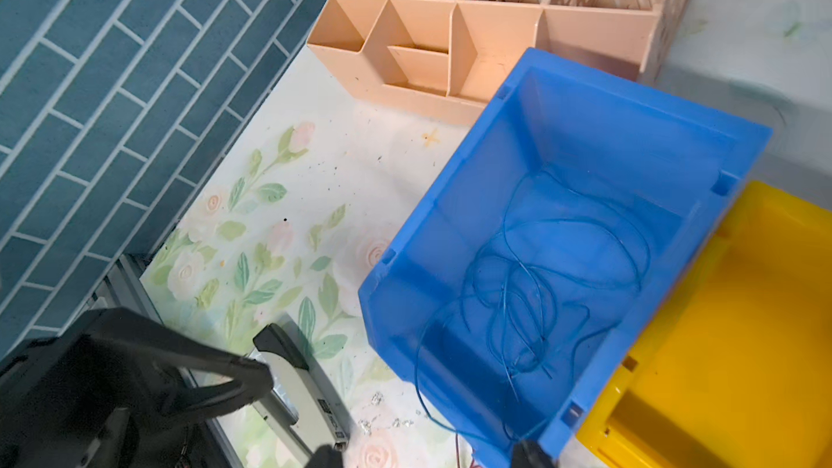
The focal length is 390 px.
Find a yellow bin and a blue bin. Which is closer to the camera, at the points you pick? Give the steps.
Yellow bin: pixel (780, 414), depth ≈ 24.9 cm
Blue bin: pixel (559, 225), depth ≈ 34.1 cm
Compare the depths: 24.9 < 34.1
Closer to the camera: yellow bin
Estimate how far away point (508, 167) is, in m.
0.320
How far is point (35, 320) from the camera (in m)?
0.551
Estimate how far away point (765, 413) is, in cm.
25.2
